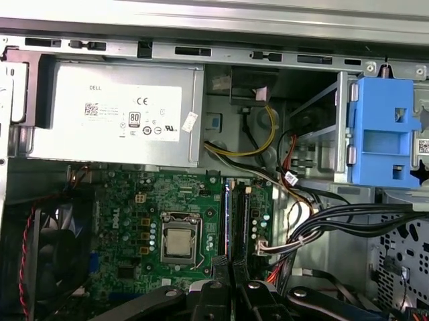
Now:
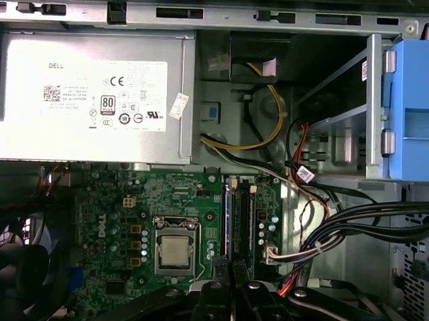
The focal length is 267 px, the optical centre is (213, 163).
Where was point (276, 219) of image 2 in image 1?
[267, 216]
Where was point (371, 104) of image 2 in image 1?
[338, 125]
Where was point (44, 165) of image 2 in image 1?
[72, 164]
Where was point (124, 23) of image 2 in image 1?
[150, 57]
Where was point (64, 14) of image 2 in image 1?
[104, 49]
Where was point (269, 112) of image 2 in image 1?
[264, 123]
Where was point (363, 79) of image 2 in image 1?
[335, 104]
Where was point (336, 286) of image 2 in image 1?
[317, 275]
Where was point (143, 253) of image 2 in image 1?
[151, 243]
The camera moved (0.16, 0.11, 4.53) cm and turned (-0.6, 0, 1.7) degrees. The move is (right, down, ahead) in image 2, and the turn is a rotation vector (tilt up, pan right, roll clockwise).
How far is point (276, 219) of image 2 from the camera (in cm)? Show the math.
In image 1: (267, 216)
Lens distortion: small
With the camera's turn undone = (267, 216) rotated by (0.6, 0, -1.7) degrees = (268, 211)
Parallax in x = 268 - 276 = -8 px, too small to triangulate
Depth: about 29.3 cm
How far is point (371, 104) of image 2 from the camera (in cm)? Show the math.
In image 1: (338, 125)
Lens distortion: small
With the camera's turn undone = (338, 125) rotated by (0.6, 0, -1.7) degrees = (337, 118)
Parallax in x = 337 - 371 = -34 px
Pixels from centre = 337 - 213 = 124 px
Depth = (focal length * move right - pixels from centre * move ahead) / parallax = (267 * 0.16 - 124 * 4.53) / (-34) = (42.72 - 561.72) / (-34) = -519 / (-34) = 15.3 cm
